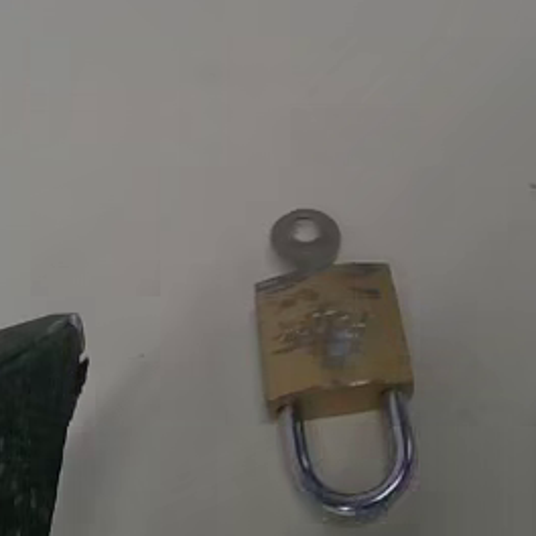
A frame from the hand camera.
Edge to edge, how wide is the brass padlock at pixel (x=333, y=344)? Somewhere near 0.9 inches.
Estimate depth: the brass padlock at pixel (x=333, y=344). Depth: 5.0 inches.
